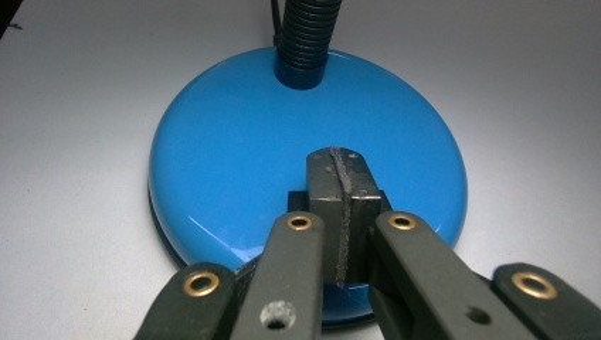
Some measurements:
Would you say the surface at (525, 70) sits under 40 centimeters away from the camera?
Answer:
Yep.
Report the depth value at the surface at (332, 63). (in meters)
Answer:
0.157 meters.
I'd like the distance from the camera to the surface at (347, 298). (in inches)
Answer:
3.6 inches.
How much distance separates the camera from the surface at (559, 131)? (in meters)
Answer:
0.190 meters.
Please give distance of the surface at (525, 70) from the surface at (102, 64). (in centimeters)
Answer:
28.4 centimeters.
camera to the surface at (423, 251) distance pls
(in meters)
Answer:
0.062 meters.
